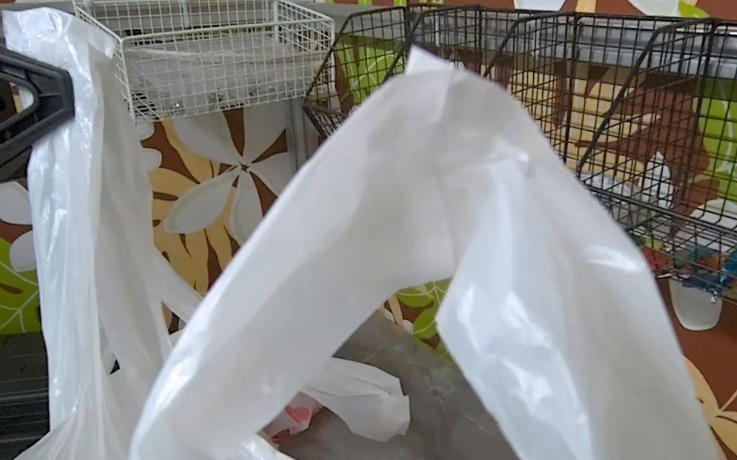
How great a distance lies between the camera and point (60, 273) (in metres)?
0.232

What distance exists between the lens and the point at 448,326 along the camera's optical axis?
0.128 meters

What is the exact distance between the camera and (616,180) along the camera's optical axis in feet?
1.678

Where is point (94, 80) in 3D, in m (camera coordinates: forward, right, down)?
(0.229, -0.104, -0.051)

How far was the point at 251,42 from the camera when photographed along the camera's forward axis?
80.2cm

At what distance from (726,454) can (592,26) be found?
1.223ft

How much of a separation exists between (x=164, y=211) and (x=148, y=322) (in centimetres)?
63.7

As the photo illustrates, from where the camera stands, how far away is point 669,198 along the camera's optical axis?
47.9 centimetres

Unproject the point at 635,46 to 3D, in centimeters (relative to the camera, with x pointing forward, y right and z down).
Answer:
(44.5, 20.6, -12.7)

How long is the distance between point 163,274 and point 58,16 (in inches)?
4.01

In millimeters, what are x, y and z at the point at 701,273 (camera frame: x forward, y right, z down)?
(342, 209, 27)

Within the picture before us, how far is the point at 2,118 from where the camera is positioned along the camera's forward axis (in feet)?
0.889

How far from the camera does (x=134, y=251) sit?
24.0cm

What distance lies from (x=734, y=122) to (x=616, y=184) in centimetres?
10.0

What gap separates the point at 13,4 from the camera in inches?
26.81

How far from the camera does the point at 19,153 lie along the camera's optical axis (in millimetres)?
248

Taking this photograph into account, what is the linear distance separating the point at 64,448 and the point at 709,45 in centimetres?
44.6

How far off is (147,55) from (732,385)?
64.5 centimetres
